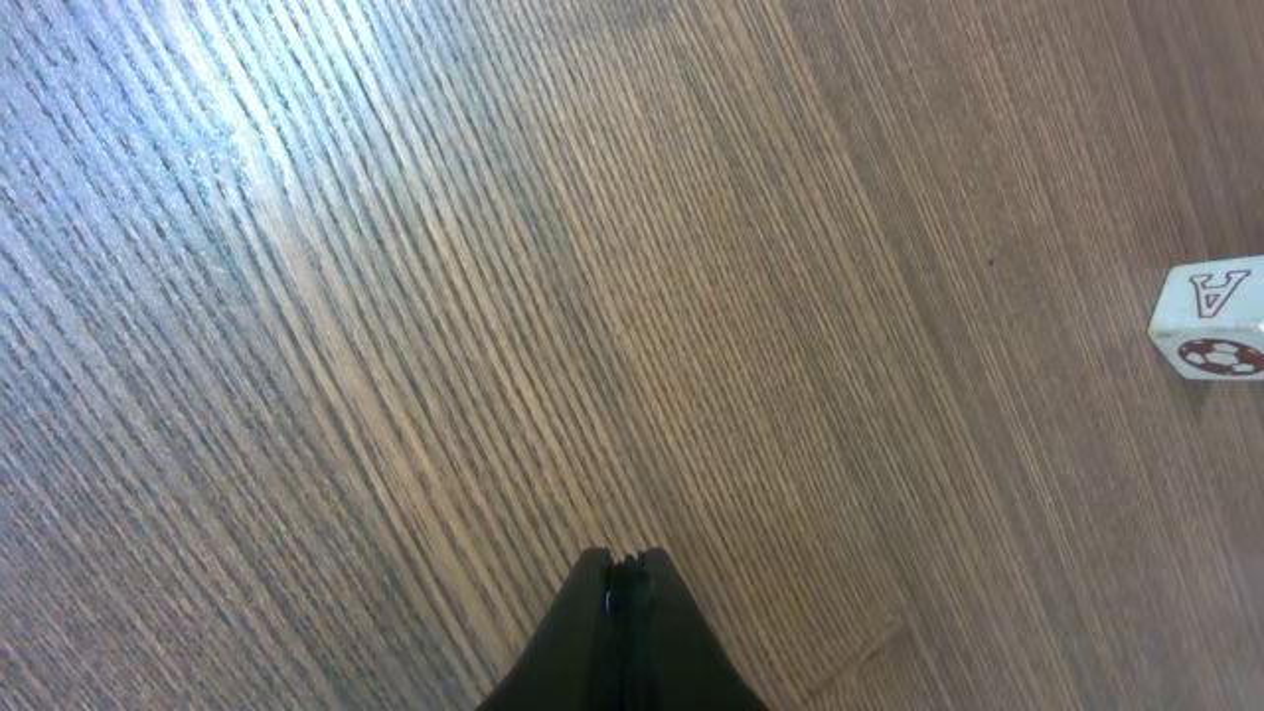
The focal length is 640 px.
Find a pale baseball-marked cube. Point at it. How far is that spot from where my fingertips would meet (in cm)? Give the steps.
Where the fingertips would meet: at (625, 583), depth ~ 9.5 cm
Pale baseball-marked cube: at (1209, 313), depth ~ 20.5 cm
Ahead = object depth - fingertip depth = 20.5 - 9.5 = 11.0 cm
Right of the fingertips ~ 18.7 cm
Down from the fingertips ~ -4.8 cm
Straight-line distance = sqrt(ahead**2 + right**2 + down**2) = sqrt(11.0**2 + 18.7**2 + (-4.8)**2) = 22.2 cm
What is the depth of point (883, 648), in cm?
16.8
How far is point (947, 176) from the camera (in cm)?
18.3
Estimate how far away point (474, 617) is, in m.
0.126
